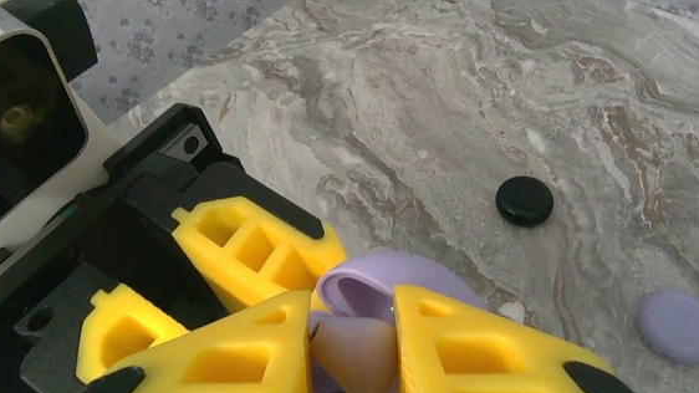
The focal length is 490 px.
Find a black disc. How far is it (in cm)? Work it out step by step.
Pixel: (525, 200)
Edges: (496, 194), (552, 208)
Size in pixels = sqrt((552 - 496)^2 + (208 - 194)^2) = 58 px
Real size ≈ 4.9 cm
Distance = focal length * real size / size in pixels = 490 * 4.9 / 58 = 41.4 cm
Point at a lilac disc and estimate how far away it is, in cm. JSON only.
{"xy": [678, 325], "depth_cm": 34.0}
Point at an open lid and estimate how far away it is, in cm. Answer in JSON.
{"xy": [377, 277], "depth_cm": 9.8}
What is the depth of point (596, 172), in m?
0.452
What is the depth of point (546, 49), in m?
0.571
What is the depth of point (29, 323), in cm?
11.1
